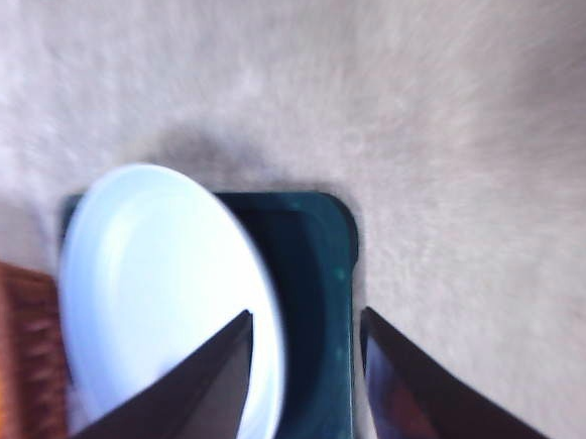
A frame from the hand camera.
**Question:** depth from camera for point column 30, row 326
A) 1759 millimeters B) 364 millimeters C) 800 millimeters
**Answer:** B

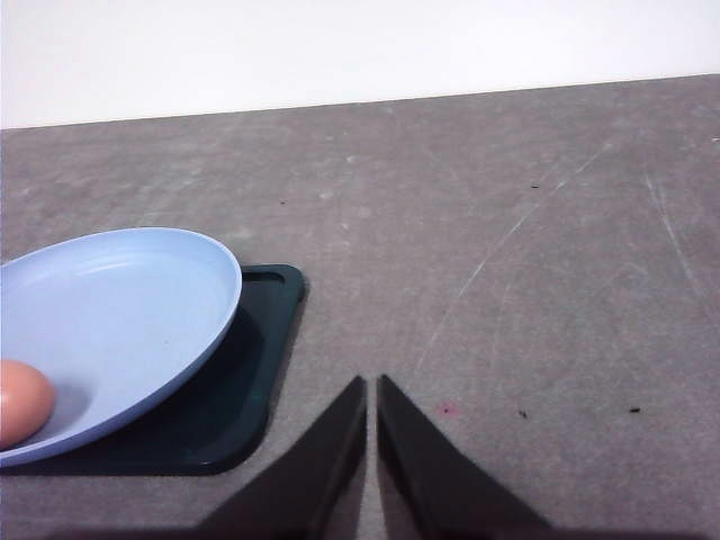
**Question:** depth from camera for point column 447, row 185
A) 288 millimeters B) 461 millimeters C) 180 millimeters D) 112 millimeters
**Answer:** B

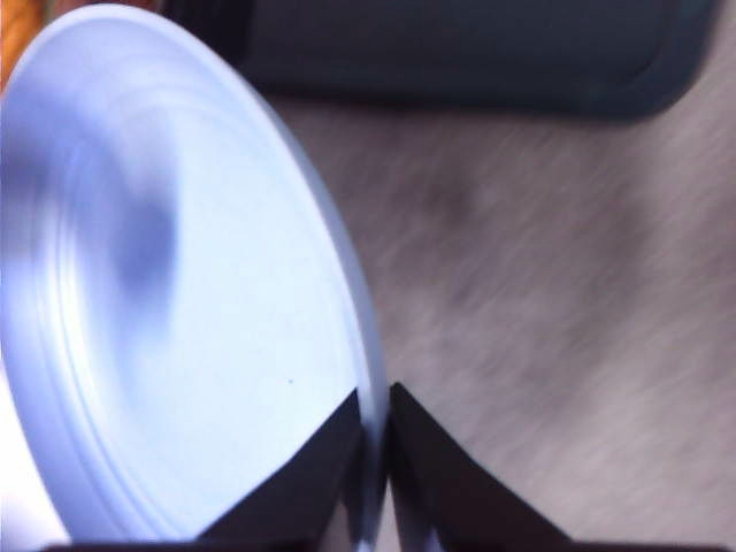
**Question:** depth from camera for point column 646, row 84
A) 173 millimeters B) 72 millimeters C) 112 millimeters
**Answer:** A

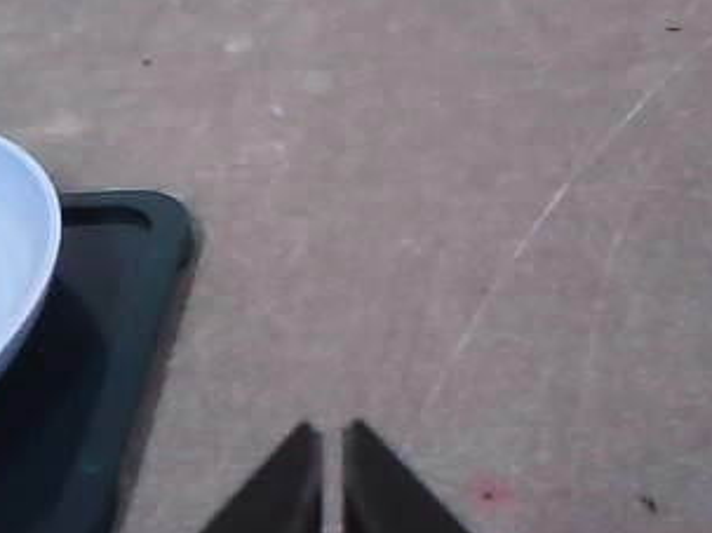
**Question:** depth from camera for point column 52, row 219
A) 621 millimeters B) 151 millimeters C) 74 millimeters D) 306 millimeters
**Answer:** D

